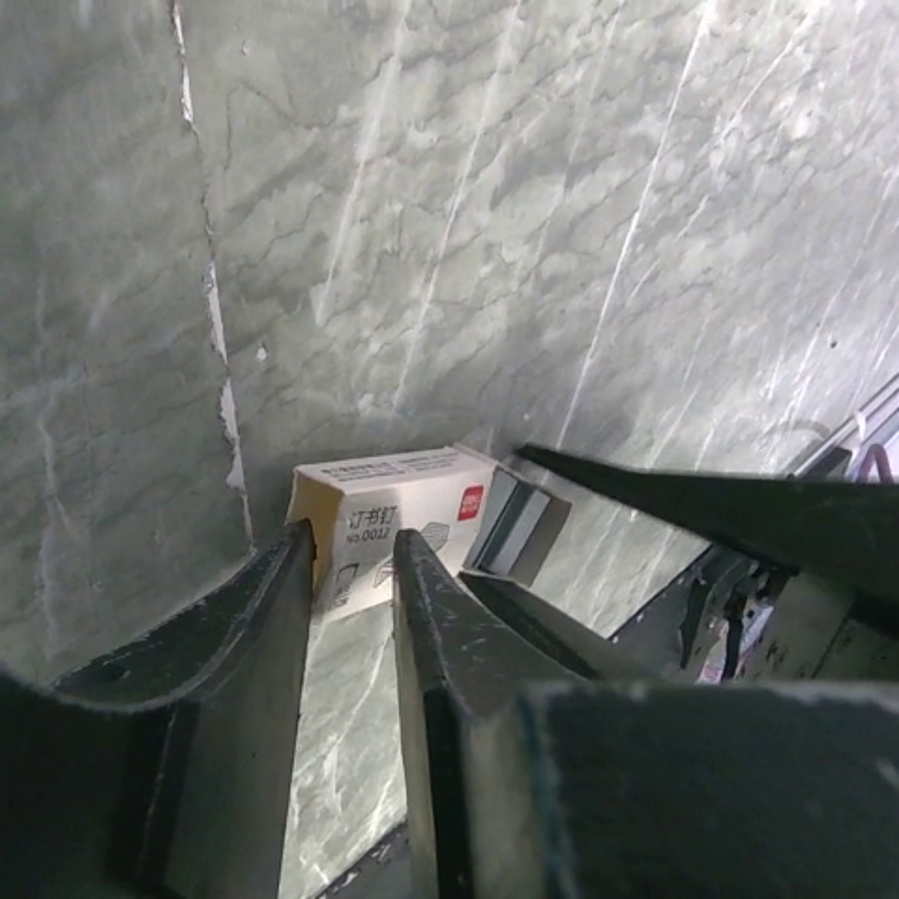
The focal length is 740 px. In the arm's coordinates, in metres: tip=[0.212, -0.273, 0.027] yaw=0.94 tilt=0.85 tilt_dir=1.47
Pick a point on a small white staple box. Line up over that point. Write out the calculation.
Small white staple box: at (356, 501)
Going straight down, the gripper lands at: (352, 541)
Gap right in the image ≈ -0.001 m
Gap up in the image ≈ 0.012 m
Image right, in the arm's axes = (cos(yaw), sin(yaw)) = (cos(0.94), sin(0.94)) = (0.590, 0.808)
Image up, in the arm's axes = (-sin(yaw), cos(yaw)) = (-0.808, 0.590)
Move = gap right * image right + gap up * image up = -0.001 * (0.590, 0.808) + 0.012 * (-0.808, 0.590) = (-0.010, 0.006) m
New position = tip + move = (0.212, -0.273) + (-0.010, 0.006) = (0.202, -0.267) m
Length of the move = sqrt((-0.010)^2 + 0.006^2) = 0.012 m
Lined up before moving (within 0.02 m)? 0.012 < 0.02, so yes
